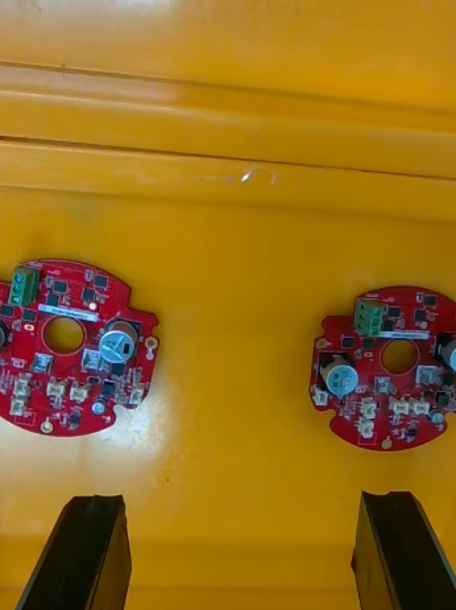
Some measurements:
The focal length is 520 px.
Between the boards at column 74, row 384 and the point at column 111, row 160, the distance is 13.5 cm.
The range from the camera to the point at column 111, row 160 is 16.7 cm.
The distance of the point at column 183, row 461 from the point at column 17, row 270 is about 14.0 cm.
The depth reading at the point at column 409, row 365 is 27.4 cm.
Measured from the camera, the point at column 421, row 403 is 27.5 cm away.
